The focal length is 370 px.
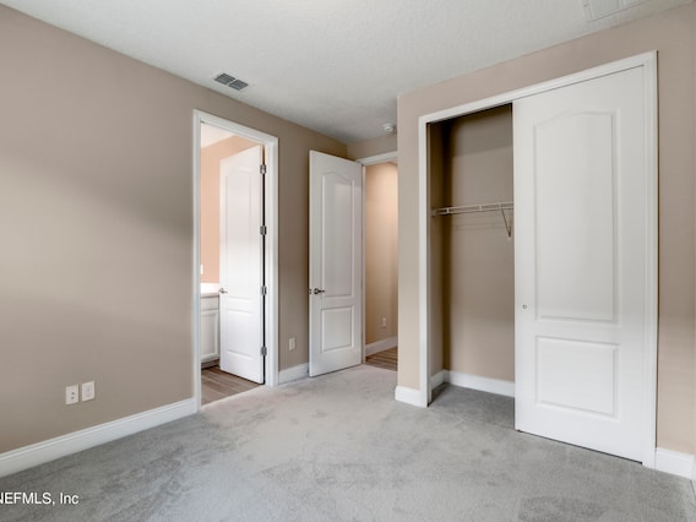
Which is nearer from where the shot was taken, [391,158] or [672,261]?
[672,261]

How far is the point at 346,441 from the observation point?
256cm

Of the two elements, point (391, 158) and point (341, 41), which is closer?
point (341, 41)

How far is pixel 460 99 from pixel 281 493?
3.03 metres

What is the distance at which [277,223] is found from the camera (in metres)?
3.79

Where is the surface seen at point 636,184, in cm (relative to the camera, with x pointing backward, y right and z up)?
(-234, 176, 47)

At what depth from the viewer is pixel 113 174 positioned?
8.48ft

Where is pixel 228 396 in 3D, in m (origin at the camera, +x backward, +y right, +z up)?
(-3.44, -1.11, -1.26)

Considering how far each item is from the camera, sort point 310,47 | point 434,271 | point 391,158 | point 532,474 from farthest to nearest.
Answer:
1. point 391,158
2. point 434,271
3. point 310,47
4. point 532,474

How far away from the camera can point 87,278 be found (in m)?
2.45

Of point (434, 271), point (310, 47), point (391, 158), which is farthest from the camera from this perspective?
point (391, 158)

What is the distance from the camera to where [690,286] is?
2198mm

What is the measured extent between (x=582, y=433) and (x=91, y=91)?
400 centimetres

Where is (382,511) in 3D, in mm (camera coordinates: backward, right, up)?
(-1843, 169, -1230)

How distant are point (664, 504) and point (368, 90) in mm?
3335

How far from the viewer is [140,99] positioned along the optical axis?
108 inches

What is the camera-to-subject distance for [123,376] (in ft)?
8.58

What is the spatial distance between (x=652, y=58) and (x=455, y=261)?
2065 mm

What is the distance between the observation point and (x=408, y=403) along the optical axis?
10.8ft

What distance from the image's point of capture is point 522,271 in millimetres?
2753

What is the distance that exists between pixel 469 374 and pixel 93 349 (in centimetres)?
320

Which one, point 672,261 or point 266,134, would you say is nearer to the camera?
point 672,261

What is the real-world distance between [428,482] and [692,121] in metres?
2.53
